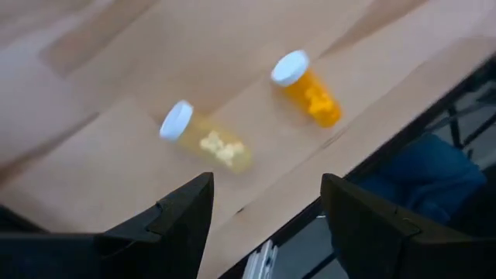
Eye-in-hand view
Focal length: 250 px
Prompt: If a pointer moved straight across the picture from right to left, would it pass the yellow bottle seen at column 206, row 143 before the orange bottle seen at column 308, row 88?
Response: no

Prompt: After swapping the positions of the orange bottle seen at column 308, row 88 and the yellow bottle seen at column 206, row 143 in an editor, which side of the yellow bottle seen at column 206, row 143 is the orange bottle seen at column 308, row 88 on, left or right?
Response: left

